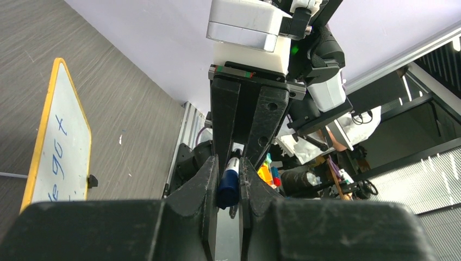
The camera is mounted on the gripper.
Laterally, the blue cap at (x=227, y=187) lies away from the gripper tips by 0.001 m to the right.
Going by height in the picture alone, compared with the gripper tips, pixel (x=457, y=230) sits lower.
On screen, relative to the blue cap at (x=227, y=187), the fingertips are higher.
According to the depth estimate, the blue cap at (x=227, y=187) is 0.117 m from the camera.
